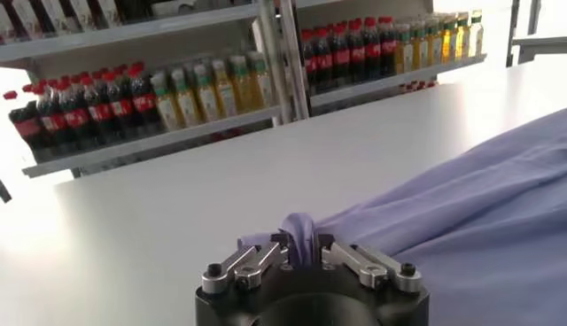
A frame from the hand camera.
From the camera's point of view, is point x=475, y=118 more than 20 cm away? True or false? true
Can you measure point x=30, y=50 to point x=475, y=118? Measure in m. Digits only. 1.178
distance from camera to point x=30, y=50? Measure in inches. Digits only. 34.5
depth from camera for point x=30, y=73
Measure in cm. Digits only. 116.3
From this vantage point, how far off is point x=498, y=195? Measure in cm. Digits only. 27.4
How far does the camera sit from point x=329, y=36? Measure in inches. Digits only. 44.6
